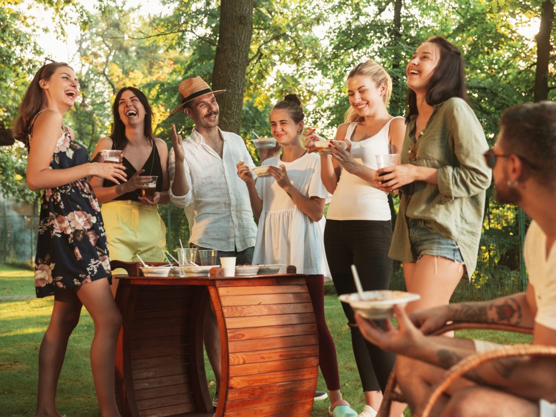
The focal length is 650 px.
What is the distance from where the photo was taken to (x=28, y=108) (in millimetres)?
3924

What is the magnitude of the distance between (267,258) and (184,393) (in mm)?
1123

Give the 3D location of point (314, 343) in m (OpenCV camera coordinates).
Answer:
(0.20, 0.74, 3.56)

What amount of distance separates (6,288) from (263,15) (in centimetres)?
865

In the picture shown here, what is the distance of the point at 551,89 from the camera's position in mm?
13219

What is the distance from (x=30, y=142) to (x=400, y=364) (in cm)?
261

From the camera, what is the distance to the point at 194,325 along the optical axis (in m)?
4.54

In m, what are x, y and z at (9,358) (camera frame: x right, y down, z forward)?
(-2.68, 1.50, 6.47)

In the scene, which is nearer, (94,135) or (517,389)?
(517,389)

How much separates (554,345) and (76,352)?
5946mm

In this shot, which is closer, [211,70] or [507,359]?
[507,359]

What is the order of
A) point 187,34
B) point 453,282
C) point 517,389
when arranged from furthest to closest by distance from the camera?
point 187,34 → point 453,282 → point 517,389

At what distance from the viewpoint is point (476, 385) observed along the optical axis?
1909 millimetres

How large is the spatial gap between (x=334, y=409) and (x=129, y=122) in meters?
2.39

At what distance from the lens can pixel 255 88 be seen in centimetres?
1248

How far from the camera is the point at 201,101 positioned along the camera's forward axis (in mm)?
4781

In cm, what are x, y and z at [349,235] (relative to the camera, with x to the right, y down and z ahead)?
(42, 16, 379)

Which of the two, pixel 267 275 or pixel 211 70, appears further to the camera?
pixel 211 70

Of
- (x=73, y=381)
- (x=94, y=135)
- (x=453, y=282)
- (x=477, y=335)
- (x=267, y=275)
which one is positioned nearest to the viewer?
(x=453, y=282)

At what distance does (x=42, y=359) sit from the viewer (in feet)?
12.6

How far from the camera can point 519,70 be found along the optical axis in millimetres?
14477

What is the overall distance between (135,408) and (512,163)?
3.08 m

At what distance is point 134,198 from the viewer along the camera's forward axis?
445cm
